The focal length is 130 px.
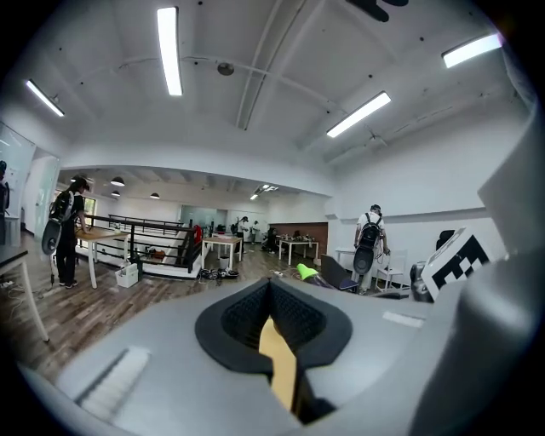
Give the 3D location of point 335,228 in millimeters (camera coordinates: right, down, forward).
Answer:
(2003, 389, 3694)

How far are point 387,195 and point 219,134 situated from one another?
4.181 meters

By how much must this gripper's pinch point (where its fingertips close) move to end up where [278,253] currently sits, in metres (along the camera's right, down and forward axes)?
(0.389, 1.611, 5.465)

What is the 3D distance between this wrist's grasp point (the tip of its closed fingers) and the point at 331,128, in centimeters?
275.6

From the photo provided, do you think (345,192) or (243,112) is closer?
(243,112)

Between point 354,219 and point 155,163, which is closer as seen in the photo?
point 155,163

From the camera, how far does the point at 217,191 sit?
17.936 ft

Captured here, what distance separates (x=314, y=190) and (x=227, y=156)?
7.954ft

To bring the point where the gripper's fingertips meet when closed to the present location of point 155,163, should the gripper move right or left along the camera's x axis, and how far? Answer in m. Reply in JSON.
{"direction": "left", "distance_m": 2.432}

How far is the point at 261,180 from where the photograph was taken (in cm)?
291.7

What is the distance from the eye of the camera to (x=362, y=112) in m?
1.420

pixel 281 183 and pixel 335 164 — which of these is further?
pixel 335 164

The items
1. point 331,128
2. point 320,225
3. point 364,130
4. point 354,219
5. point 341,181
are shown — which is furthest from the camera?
point 320,225

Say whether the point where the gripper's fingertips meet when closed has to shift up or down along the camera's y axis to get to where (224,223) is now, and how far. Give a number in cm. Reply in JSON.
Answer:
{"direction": "down", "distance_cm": 30.0}

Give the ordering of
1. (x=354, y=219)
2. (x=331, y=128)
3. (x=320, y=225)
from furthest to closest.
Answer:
(x=320, y=225), (x=354, y=219), (x=331, y=128)

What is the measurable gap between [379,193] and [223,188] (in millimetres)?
5615

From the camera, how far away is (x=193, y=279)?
85.84 inches

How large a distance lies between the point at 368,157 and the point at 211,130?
13.201ft

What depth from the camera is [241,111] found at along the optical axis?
2.321 metres

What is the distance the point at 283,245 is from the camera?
223.42 inches

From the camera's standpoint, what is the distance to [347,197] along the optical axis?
11.057 feet

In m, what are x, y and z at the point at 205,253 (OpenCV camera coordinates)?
(-2.264, 1.319, 4.167)

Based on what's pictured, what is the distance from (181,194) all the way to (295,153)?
192.97 inches

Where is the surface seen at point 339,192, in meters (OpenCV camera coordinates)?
(2.132, -0.739, 3.636)

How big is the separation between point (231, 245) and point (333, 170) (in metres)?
3.830

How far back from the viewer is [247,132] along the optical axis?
287.8cm

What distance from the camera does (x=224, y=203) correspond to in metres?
5.560
